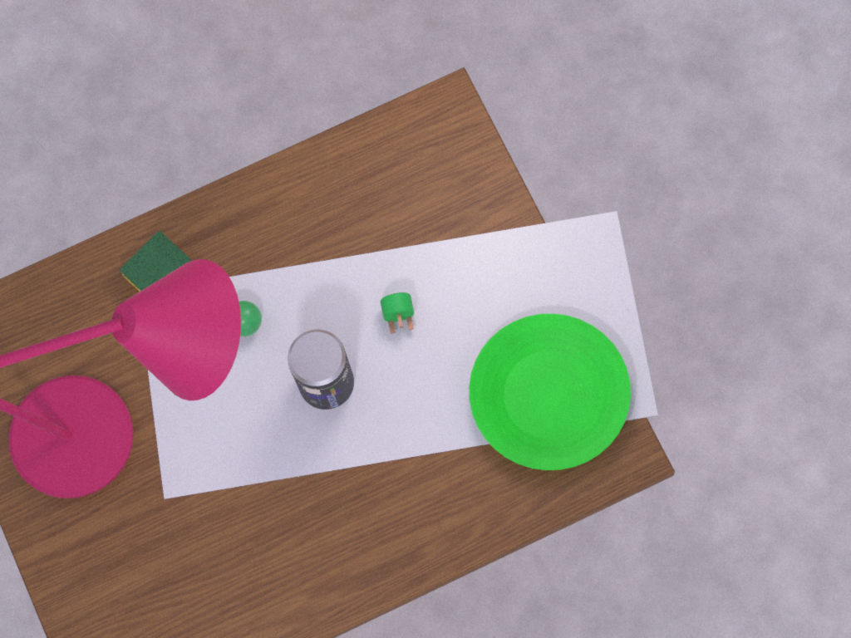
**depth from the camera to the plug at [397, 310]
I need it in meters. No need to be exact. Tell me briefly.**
The depth is 2.3 metres.

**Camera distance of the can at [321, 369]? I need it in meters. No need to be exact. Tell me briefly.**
Looks like 2.2 metres.

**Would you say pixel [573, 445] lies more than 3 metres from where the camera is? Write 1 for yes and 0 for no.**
0

